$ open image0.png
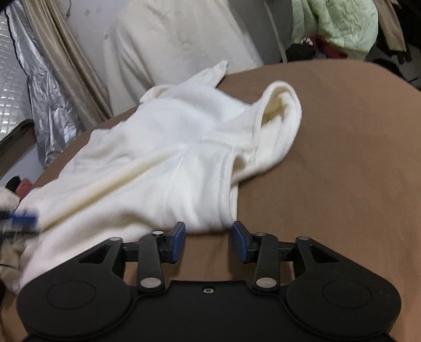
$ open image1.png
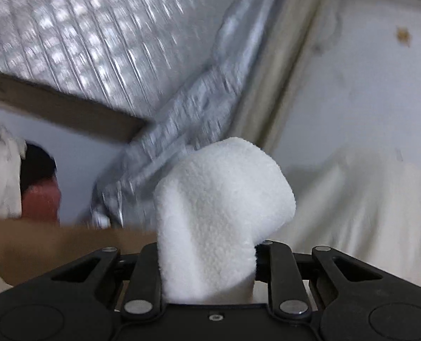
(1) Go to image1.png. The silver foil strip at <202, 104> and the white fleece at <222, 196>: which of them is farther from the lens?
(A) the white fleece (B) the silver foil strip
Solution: (B)
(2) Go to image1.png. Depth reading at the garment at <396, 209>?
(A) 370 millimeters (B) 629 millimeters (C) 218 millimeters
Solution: (B)
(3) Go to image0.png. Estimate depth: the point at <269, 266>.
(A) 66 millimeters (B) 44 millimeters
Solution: (A)
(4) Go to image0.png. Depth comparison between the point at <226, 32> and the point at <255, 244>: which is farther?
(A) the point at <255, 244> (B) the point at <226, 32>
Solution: (B)
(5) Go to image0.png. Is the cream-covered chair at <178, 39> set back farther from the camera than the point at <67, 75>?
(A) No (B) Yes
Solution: (A)
